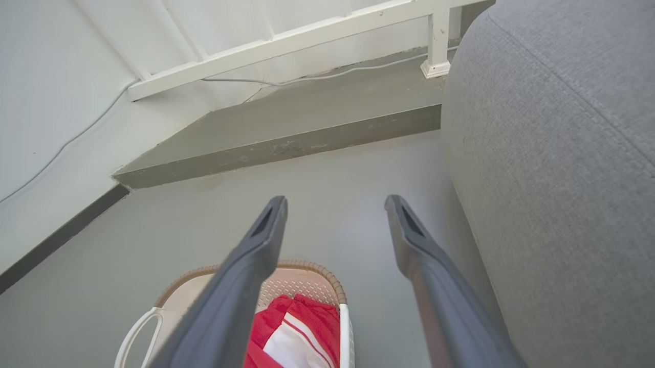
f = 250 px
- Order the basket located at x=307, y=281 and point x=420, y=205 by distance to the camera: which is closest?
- the basket located at x=307, y=281
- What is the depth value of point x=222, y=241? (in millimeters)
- 572 mm
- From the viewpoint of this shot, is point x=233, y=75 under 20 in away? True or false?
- false
